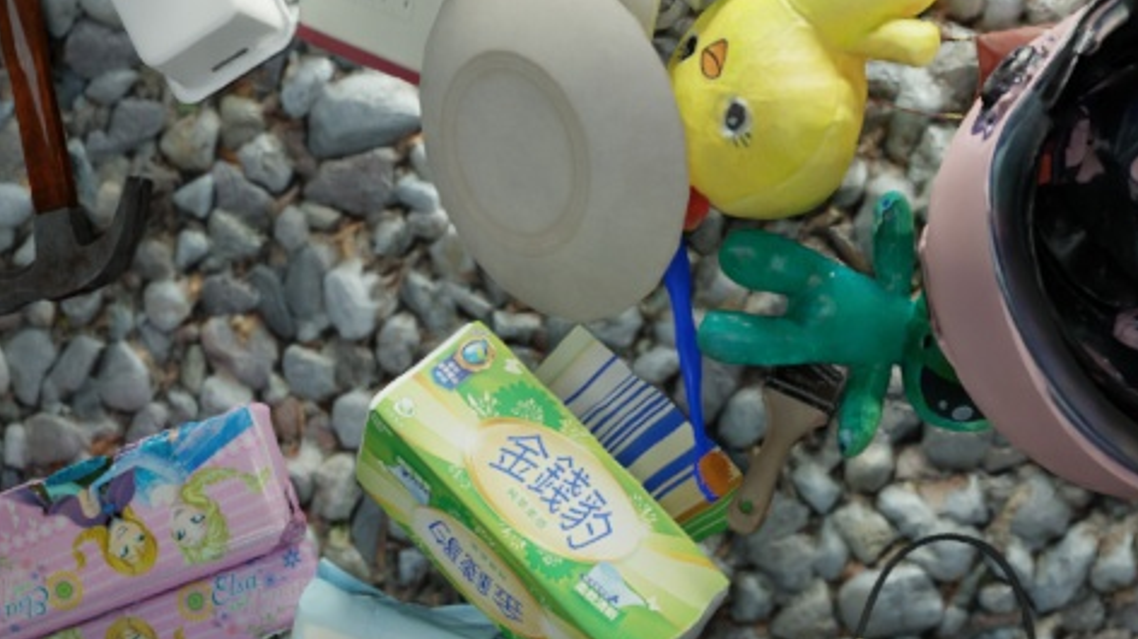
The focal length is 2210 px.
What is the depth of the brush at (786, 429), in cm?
111.9
